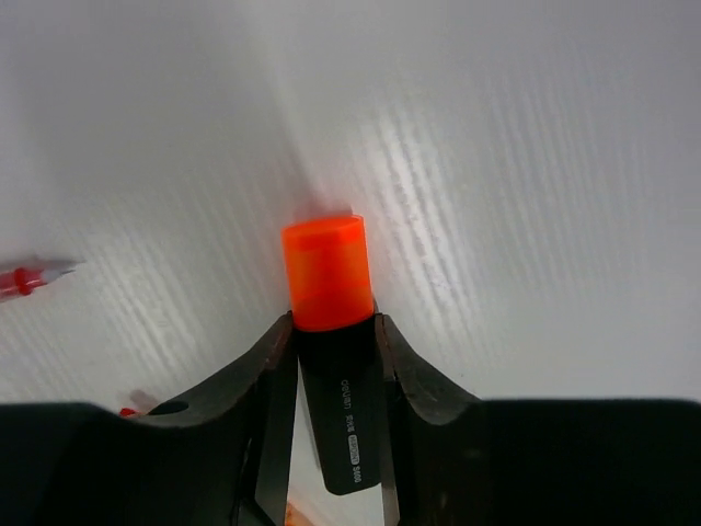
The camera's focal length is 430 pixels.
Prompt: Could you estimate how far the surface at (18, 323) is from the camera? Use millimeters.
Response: About 139 millimeters.

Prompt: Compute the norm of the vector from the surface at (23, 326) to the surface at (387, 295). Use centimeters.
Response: I'd say 12.1 centimeters.

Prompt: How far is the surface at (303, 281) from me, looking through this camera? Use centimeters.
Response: Approximately 13.0 centimeters.

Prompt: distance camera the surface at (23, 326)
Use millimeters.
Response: The camera is 140 millimeters from the surface at (23, 326).

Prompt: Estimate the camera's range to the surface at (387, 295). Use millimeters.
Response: Approximately 153 millimeters.

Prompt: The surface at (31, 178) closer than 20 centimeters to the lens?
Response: yes

